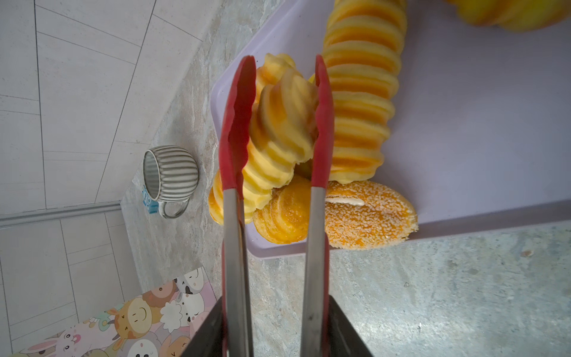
I need the width of the striped mug.
Answer: Around 4.3 in
Tell me the distance from the viewpoint to the sesame bun.
Answer: Around 6.4 in
Which is the more distant of the striped mug and the lilac tray?
Answer: The striped mug
